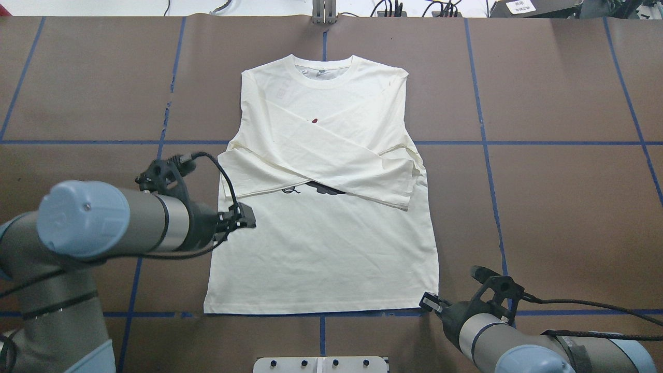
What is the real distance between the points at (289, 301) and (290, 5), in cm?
94.9
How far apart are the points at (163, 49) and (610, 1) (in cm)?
136.7
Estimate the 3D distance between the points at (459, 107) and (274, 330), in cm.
70.0
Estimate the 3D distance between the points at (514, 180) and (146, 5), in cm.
124.6
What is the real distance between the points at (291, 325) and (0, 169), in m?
0.78
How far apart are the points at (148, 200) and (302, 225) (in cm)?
42.0
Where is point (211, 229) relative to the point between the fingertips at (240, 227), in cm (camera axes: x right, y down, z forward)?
-0.7, -1.3, -13.9
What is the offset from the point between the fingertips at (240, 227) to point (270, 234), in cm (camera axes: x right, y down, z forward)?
3.3, 3.1, 13.9
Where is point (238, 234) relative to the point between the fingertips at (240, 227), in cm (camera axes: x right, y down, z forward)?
-3.9, 3.2, 14.0
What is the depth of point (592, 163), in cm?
88.8
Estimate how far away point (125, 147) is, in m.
0.89
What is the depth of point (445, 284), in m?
0.78
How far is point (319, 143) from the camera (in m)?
0.89
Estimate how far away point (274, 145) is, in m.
0.88
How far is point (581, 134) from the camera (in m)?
0.91
